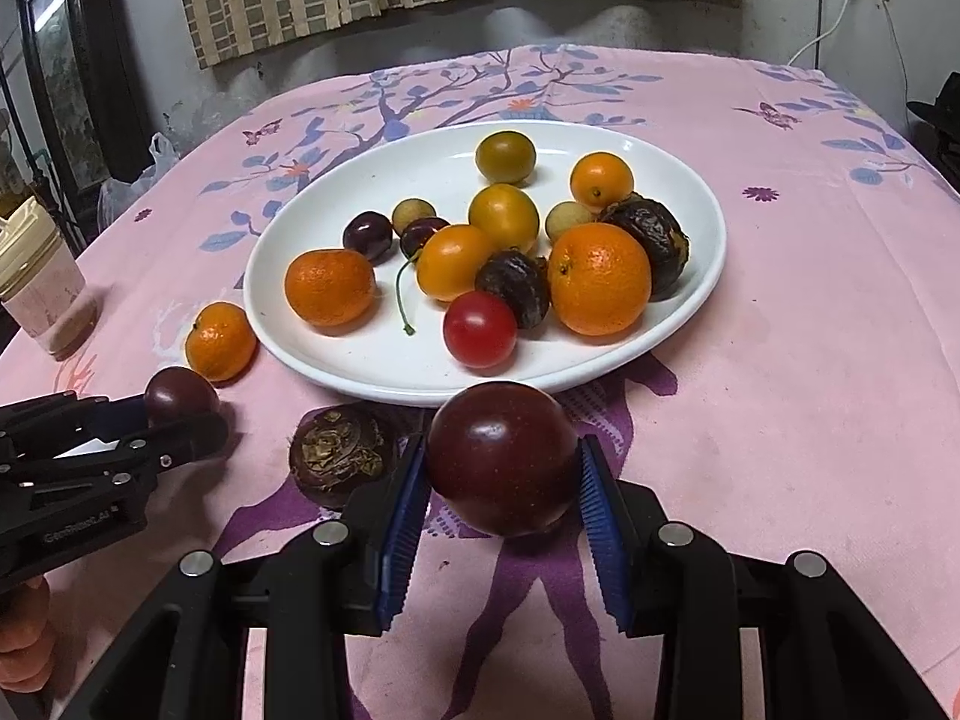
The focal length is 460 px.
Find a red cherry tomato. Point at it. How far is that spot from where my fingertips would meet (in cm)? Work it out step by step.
Where the fingertips would meet: at (508, 458), depth ~ 12.9 cm
Red cherry tomato: at (479, 322), depth ~ 17.3 cm
Forward = object depth - fingertip depth = 17.3 - 12.9 = 4.4 cm
Right of the fingertips ~ -1.1 cm
Down from the fingertips ~ -4.0 cm
Distance = sqrt(forward**2 + right**2 + down**2) = sqrt(4.4**2 + (-1.1)**2 + (-4.0)**2) = 6.0 cm
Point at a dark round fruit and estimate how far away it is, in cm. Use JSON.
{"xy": [503, 464], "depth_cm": 10.1}
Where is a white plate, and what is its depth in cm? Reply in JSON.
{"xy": [375, 359], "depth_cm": 20.0}
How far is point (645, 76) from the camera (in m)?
0.480
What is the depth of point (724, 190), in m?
0.279
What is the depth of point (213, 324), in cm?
20.2
